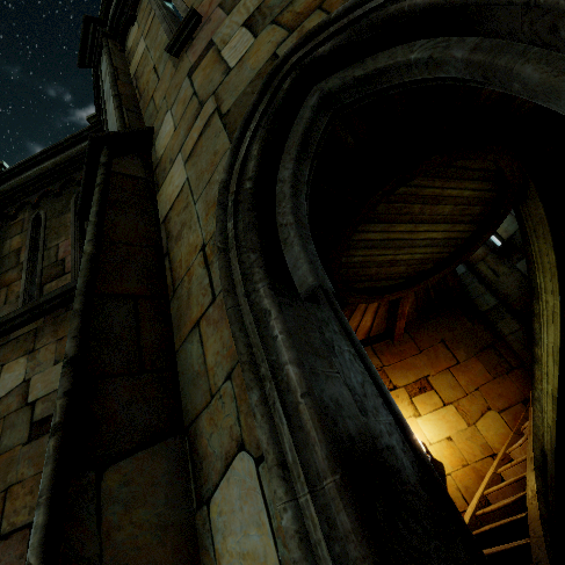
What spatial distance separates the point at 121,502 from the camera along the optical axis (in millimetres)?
1737

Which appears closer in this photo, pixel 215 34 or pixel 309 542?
pixel 309 542

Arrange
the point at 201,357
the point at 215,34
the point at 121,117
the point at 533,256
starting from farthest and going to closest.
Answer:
the point at 533,256 → the point at 121,117 → the point at 215,34 → the point at 201,357

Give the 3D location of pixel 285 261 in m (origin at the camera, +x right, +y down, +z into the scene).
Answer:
(0.01, -0.12, 2.05)

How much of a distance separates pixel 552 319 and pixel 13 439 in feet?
27.2

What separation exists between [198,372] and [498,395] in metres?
9.12

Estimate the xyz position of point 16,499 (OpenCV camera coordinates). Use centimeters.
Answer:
(-277, 223, 384)

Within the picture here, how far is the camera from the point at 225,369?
6.20 ft

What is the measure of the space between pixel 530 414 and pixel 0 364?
27.0 feet

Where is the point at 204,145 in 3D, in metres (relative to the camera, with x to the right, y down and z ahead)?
(-0.61, -1.07, 2.74)

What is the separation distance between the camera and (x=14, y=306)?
18.9ft

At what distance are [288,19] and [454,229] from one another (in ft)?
19.0

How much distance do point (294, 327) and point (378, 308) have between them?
7.96 metres

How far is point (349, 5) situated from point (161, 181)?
7.19ft

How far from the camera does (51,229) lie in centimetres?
660

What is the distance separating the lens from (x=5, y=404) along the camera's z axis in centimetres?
462

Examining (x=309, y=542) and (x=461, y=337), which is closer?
(x=309, y=542)

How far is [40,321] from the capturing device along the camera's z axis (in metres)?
5.36

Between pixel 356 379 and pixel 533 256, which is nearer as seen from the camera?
pixel 356 379

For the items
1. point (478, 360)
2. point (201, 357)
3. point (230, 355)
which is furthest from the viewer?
point (478, 360)

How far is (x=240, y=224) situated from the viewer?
203 cm

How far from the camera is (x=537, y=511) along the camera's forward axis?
5.90m

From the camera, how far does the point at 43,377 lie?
15.4ft
